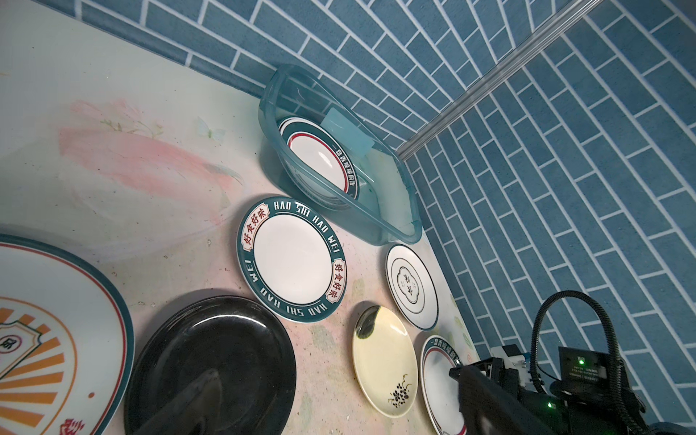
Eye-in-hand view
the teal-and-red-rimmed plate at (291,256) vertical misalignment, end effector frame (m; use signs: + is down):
0.098
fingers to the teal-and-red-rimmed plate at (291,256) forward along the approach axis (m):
0.252
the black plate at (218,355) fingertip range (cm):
20.1
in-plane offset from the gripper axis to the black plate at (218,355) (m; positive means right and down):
(-0.118, 0.120)
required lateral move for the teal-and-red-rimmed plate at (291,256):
left
